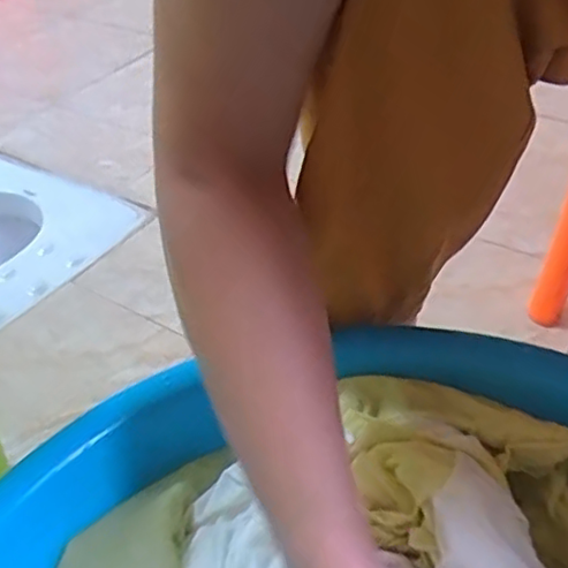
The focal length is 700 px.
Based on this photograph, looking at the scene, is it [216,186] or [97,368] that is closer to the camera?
[216,186]

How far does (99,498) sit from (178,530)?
0.167 feet

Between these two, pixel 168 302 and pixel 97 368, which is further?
pixel 168 302

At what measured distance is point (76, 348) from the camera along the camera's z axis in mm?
717

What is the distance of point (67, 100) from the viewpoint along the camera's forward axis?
1.203 m

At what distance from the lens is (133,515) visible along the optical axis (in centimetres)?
41.7

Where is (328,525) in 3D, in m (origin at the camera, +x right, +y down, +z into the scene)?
(0.019, 0.103, 0.302)

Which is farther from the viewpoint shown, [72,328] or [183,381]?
[72,328]

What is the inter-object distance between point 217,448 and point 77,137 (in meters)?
0.847

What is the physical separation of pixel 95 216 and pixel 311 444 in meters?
0.675

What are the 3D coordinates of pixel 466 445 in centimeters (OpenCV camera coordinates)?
(10.2, 9.1, 40.5)

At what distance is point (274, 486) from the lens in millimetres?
306

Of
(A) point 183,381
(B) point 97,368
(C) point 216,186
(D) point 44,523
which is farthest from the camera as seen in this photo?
(B) point 97,368

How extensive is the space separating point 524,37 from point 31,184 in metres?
0.828

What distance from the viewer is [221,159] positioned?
0.314m

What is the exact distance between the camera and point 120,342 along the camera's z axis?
72.2 centimetres

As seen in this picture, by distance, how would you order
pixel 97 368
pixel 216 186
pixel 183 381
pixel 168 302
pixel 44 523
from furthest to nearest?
1. pixel 168 302
2. pixel 97 368
3. pixel 183 381
4. pixel 44 523
5. pixel 216 186

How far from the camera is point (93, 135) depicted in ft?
3.838

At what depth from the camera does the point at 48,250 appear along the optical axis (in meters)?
0.857

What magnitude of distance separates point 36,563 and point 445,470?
0.234m

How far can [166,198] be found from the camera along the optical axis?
0.330 m

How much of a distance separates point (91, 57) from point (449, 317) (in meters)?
1.041

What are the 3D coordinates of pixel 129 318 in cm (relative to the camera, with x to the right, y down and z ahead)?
(-16.8, 3.8, 75.0)
